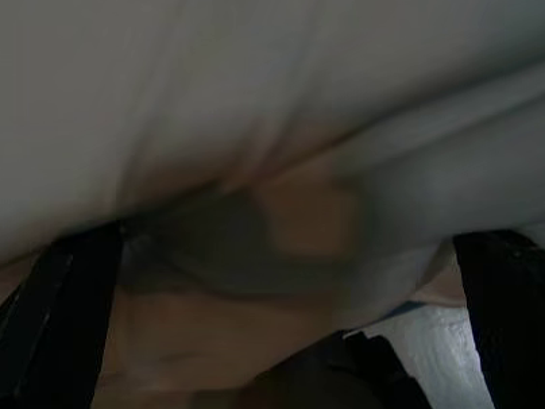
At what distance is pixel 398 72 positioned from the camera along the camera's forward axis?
7.3cm

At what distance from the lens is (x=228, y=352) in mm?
134

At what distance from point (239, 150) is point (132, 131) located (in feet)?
0.051

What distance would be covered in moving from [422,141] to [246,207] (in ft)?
0.102

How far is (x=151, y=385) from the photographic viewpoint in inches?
5.69

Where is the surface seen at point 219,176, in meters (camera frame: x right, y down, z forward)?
(-0.008, -0.004, 0.085)

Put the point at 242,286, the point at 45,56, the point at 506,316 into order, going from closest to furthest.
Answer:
the point at 45,56 → the point at 506,316 → the point at 242,286

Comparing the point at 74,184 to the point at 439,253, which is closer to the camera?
the point at 74,184

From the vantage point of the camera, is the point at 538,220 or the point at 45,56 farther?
the point at 538,220

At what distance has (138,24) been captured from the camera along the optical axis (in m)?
0.068

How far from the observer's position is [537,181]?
0.310ft

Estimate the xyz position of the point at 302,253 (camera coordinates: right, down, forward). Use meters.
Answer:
(0.005, 0.009, 0.102)

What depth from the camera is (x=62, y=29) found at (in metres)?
0.068

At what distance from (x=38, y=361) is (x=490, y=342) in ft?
0.231

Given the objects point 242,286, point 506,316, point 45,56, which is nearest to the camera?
point 45,56

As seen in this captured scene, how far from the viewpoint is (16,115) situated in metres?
0.072

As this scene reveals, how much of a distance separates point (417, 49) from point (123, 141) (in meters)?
0.041

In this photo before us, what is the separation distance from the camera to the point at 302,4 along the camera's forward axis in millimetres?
68

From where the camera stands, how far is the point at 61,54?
0.069 meters

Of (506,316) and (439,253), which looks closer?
(506,316)

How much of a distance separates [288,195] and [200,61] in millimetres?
31

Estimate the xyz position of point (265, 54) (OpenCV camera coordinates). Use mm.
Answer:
(-1, -19, 70)
